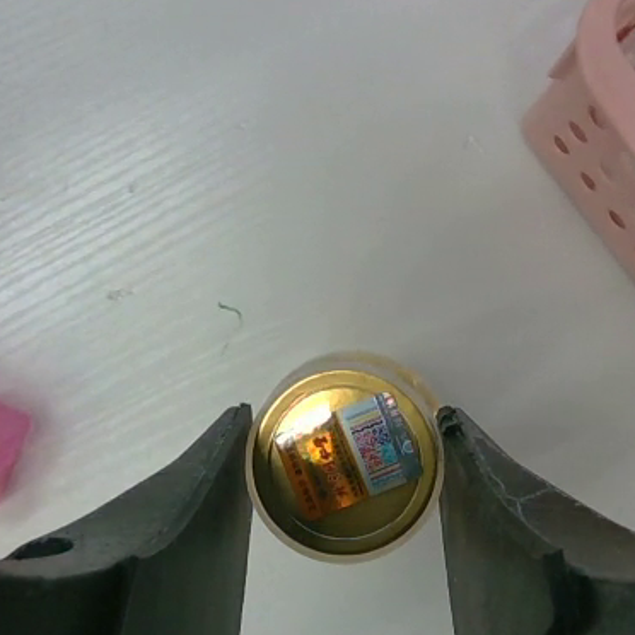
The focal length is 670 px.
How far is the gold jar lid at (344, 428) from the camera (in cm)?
13.0
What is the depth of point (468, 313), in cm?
22.9
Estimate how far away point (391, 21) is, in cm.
22.3
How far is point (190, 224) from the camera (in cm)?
22.2
